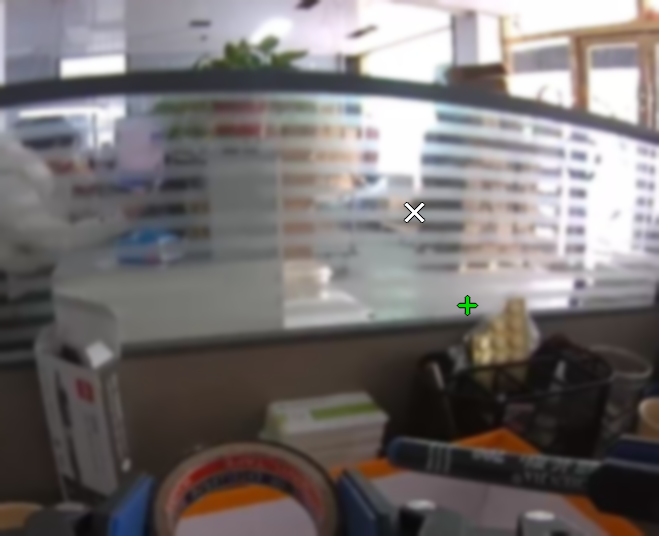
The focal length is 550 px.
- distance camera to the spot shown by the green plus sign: 52 cm
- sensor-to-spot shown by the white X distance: 48 cm
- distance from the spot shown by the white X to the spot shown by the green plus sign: 11 cm
